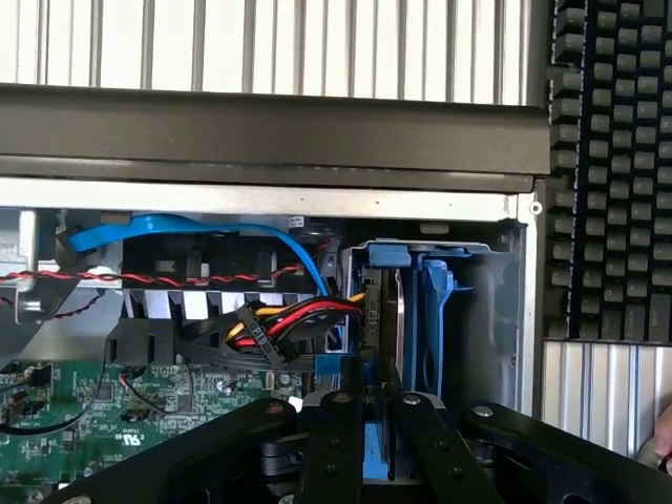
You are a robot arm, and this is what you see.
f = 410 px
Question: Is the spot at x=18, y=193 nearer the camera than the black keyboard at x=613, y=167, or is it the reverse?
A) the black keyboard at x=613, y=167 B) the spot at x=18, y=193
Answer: B

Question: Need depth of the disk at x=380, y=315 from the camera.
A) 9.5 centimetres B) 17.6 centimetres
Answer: B

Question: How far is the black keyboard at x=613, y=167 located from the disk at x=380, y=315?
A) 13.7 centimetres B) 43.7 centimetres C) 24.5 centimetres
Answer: C

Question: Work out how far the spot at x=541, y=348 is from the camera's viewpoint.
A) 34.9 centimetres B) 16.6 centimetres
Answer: B

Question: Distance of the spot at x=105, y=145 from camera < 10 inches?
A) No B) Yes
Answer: B

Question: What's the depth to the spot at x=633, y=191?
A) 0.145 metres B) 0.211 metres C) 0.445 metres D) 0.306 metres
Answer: D

